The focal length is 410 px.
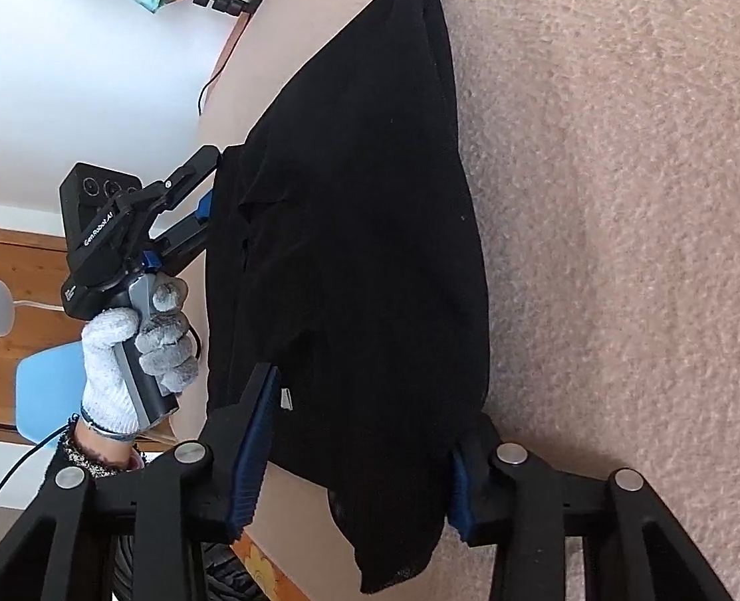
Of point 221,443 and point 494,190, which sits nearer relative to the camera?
point 221,443

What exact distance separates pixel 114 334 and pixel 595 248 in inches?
11.34

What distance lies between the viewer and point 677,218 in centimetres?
6.8

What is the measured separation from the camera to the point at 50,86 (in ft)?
1.86

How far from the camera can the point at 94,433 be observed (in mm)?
275

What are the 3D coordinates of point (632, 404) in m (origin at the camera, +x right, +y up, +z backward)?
(0.058, -0.024, -0.075)

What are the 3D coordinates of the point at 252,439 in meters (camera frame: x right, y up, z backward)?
(-0.026, -0.032, -0.087)

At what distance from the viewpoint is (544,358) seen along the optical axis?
9.6 cm

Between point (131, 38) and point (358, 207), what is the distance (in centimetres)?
66.4

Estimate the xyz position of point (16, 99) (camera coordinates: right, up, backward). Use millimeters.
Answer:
(-782, 437, -575)

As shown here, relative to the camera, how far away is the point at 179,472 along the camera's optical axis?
7.0 cm

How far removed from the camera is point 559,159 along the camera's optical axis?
3.67 inches

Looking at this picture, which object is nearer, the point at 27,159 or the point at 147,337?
the point at 147,337

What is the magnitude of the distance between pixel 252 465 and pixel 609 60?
128mm

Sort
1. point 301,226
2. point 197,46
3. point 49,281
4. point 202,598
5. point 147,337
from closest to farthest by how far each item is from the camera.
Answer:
1. point 202,598
2. point 301,226
3. point 147,337
4. point 197,46
5. point 49,281

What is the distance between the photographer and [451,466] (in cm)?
8.8

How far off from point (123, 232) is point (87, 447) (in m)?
0.20

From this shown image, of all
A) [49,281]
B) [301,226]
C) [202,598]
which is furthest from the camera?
[49,281]

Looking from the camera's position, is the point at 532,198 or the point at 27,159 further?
the point at 27,159

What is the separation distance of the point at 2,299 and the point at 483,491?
2.662 feet

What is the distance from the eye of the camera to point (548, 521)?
2.33 inches

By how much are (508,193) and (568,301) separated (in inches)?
1.39

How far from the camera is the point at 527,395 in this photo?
0.324 ft
